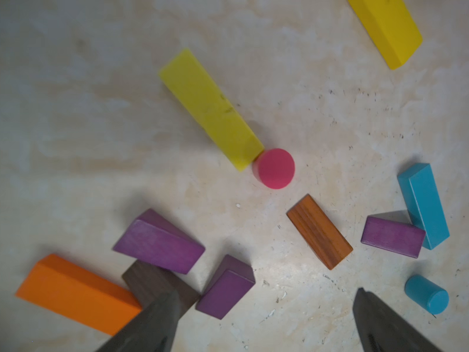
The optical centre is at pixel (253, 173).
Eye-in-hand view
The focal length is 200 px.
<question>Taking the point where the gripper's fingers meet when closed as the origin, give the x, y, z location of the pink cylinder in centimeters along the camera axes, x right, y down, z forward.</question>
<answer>(1.2, -6.3, 5.5)</answer>
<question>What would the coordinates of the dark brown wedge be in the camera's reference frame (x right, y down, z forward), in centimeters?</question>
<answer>(-8.9, 7.5, 16.6)</answer>
